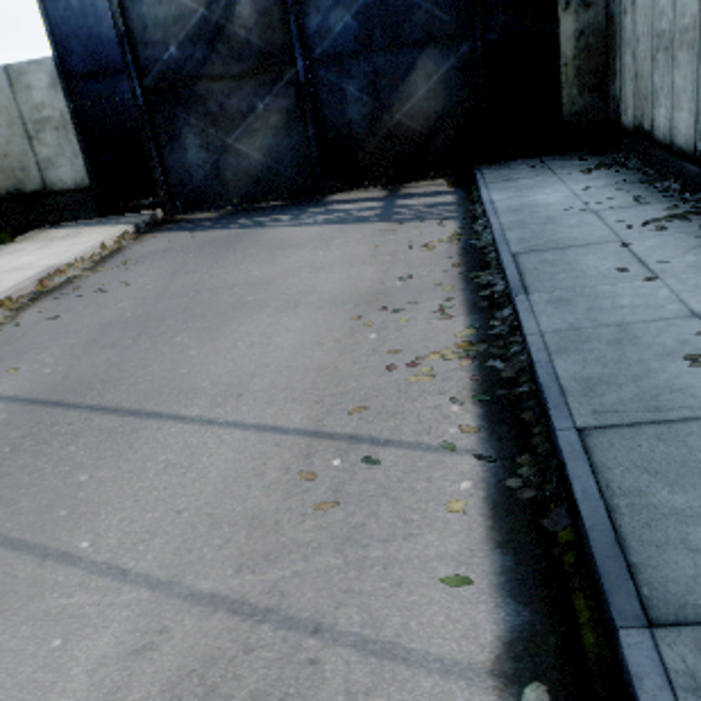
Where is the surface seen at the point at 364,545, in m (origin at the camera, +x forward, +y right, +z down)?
(4.26, 0.09, 1.18)

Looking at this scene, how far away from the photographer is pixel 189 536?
466cm

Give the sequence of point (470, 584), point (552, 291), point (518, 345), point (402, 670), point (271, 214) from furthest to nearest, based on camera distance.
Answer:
1. point (271, 214)
2. point (552, 291)
3. point (518, 345)
4. point (470, 584)
5. point (402, 670)

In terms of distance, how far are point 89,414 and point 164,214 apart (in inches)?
477

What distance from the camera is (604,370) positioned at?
5548mm

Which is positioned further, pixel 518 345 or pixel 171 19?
pixel 171 19

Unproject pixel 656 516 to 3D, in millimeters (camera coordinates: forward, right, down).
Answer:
(3752, 1636, 890)

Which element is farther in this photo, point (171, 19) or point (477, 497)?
point (171, 19)

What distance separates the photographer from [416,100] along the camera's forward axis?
16.7 metres

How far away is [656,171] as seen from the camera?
12377 mm

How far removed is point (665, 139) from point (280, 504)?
1016 cm

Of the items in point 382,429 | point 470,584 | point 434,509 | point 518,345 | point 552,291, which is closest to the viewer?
point 470,584

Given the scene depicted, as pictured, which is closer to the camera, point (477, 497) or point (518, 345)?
point (477, 497)

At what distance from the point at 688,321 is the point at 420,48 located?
1200 cm

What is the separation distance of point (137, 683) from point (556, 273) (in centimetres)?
625

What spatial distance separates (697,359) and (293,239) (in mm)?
8879

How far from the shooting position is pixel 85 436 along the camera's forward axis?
6445 mm

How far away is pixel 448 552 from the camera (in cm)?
407

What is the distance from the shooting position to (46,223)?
733 inches

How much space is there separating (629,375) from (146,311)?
6820 mm

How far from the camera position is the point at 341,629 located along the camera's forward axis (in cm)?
362

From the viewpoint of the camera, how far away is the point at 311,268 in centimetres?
1097

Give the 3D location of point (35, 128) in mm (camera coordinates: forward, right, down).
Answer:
(17828, -7378, -5150)
